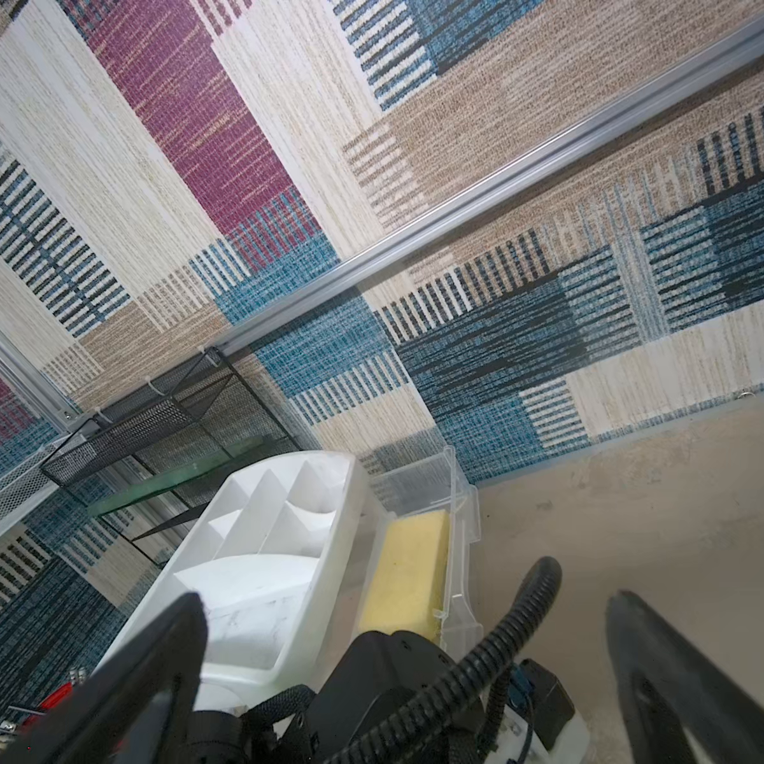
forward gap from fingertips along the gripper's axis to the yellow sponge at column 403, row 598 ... 20.1 centimetres
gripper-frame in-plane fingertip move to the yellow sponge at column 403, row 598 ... 0.5 centimetres to the left, then 24.9 centimetres down
